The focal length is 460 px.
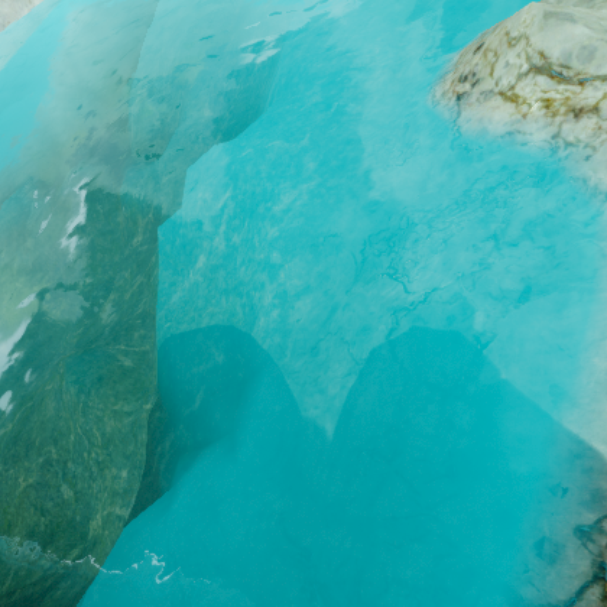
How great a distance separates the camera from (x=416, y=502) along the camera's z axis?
500cm

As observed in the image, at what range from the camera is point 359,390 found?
20.9 ft

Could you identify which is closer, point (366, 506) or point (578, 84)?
point (366, 506)

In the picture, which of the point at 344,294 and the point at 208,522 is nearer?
the point at 208,522

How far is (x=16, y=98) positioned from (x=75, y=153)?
659 centimetres

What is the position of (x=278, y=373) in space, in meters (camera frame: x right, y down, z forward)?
(-0.45, 1.17, 7.54)

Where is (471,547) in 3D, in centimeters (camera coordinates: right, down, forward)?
(154, 229, 438)

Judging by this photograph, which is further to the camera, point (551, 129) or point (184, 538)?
point (551, 129)

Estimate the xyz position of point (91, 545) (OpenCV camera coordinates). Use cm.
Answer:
(-614, 703, 1216)

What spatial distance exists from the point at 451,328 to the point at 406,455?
5.32ft

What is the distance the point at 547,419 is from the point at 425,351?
1.61 metres

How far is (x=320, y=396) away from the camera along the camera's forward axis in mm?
6764

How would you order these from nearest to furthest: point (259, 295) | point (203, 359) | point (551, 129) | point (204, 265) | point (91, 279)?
point (551, 129) < point (259, 295) < point (203, 359) < point (204, 265) < point (91, 279)

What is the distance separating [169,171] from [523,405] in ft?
49.7

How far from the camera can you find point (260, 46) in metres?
15.4

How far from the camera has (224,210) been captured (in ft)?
32.7

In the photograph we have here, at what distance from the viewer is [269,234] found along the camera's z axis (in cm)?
849

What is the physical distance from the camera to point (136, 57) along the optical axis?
2858 centimetres

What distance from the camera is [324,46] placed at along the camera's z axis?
1146 cm

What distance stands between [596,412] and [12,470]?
16525 millimetres

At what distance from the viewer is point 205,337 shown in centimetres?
977

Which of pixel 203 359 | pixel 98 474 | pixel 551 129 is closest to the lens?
pixel 551 129

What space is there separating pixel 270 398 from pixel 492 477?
137 inches
